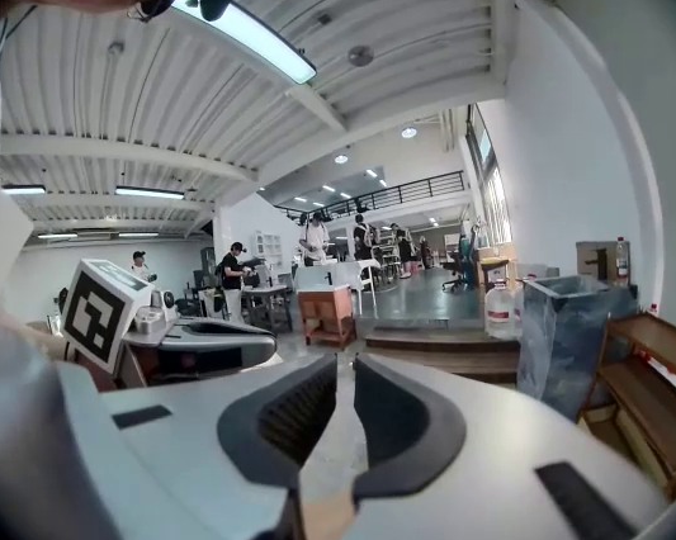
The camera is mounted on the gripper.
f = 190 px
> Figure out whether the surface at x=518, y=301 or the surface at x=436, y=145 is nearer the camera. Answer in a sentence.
In the comparison between the surface at x=436, y=145 and the surface at x=518, y=301, the closer to the camera is the surface at x=518, y=301.
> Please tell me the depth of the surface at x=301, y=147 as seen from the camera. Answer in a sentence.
The distance between the lens and the surface at x=301, y=147 is 8.4 ft.
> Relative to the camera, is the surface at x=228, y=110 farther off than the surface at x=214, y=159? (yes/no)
No
